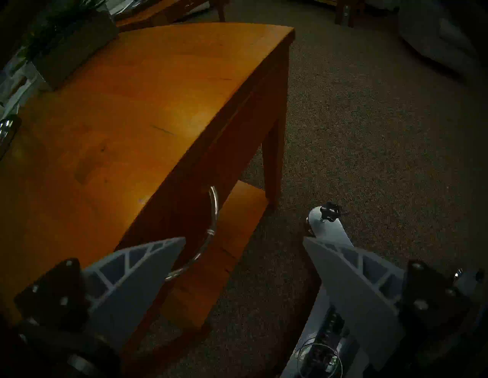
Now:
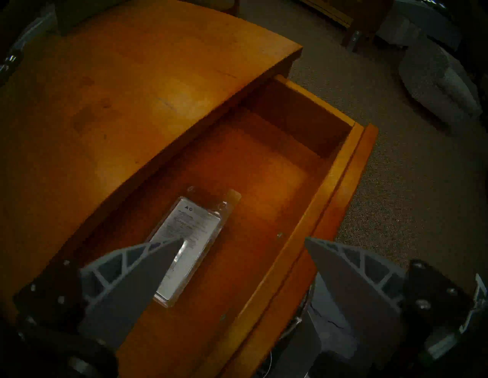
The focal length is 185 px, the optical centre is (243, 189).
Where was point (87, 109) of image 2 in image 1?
[87, 156]
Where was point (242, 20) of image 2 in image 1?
[226, 23]
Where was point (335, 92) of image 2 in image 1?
[346, 72]
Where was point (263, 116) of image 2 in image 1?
[275, 114]
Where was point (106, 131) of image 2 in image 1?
[107, 174]
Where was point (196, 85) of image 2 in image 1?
[190, 100]
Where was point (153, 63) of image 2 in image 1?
[144, 92]
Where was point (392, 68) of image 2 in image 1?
[393, 33]
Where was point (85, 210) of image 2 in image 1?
hidden
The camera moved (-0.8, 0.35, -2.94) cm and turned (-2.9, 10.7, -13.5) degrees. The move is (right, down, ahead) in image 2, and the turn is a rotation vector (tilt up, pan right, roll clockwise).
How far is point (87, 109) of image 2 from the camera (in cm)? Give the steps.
Match in image 1: (87, 156)
Lens distortion: too large to triangulate
Estimated depth ≈ 14.9 cm
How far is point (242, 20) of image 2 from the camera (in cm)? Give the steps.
Match in image 1: (226, 23)
Lens distortion: too large to triangulate
Estimated depth ≈ 25.8 cm
